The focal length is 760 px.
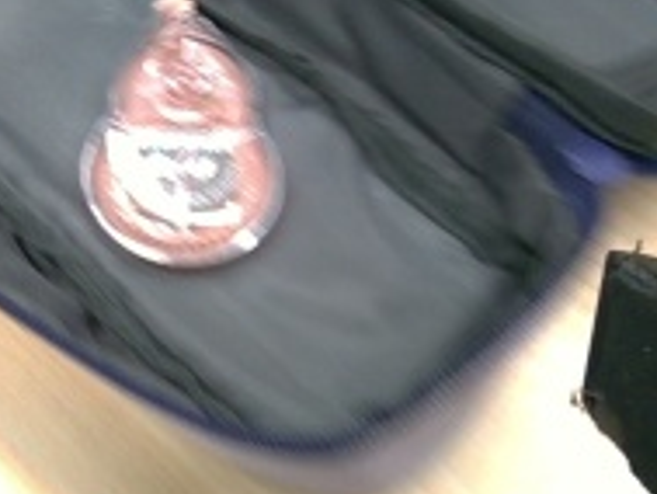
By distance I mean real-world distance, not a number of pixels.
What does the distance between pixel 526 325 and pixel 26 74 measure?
15.8 cm

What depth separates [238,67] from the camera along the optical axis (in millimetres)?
233

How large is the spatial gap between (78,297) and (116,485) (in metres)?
0.049

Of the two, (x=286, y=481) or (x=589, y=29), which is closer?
(x=286, y=481)

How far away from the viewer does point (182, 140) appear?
0.703 feet

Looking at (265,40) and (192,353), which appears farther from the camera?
(265,40)

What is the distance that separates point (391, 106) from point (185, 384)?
100mm

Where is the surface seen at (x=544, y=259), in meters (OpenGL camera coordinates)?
(0.054, -0.003, -0.206)

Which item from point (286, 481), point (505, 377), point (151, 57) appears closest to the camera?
point (286, 481)

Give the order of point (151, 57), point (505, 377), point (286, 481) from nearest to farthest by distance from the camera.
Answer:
point (286, 481)
point (505, 377)
point (151, 57)

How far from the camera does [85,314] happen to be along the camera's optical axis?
0.623 ft

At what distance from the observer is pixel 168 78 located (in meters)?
0.224

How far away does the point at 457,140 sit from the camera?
0.219 m

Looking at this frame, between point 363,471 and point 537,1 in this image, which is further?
point 537,1

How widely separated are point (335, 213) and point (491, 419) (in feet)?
0.220

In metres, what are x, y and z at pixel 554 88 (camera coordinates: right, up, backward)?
(0.054, 0.039, -0.196)

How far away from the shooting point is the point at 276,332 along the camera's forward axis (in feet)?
0.654

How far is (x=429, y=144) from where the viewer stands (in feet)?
0.738

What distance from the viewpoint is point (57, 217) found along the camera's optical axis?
19.9 centimetres

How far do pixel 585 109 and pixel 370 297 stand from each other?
70mm

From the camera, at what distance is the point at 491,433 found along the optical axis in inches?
7.86

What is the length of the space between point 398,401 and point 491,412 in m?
0.025

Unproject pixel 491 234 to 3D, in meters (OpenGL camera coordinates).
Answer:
(0.043, 0.003, -0.217)
